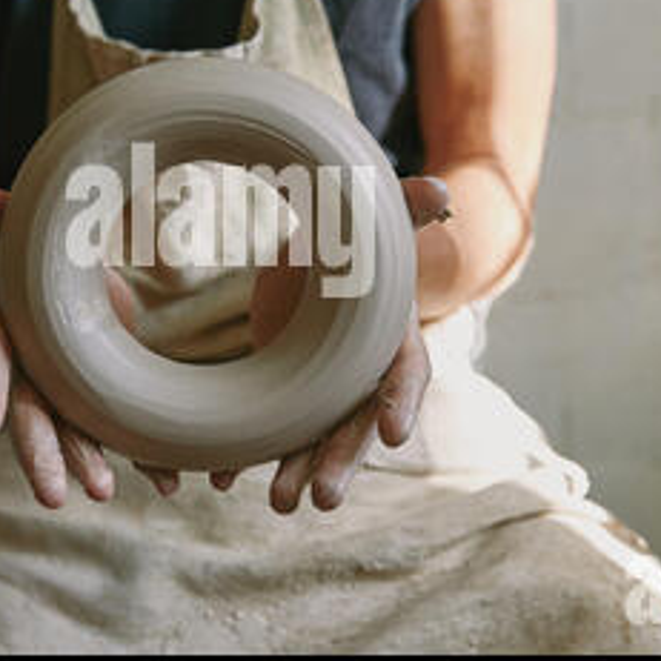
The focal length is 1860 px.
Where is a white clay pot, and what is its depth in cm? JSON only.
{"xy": [161, 384], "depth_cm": 96.2}
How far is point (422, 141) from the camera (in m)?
1.242
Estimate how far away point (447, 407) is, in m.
1.119
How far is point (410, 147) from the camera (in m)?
1.242
